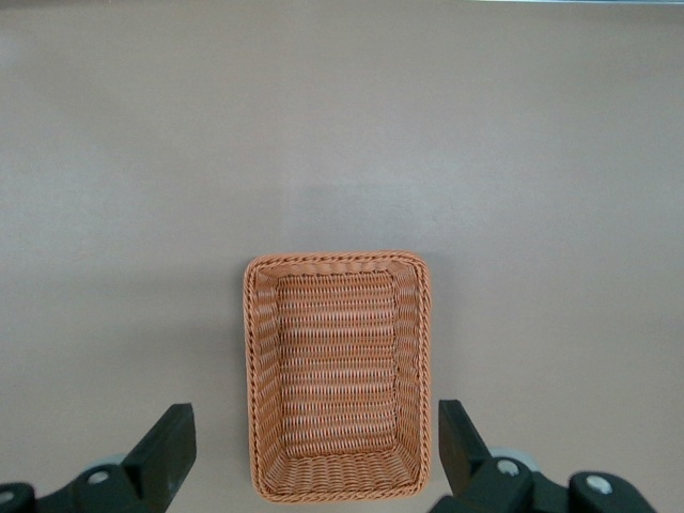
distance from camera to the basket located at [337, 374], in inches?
~23.9 in
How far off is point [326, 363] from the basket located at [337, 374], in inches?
~0.9 in
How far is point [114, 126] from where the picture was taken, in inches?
~23.0 in
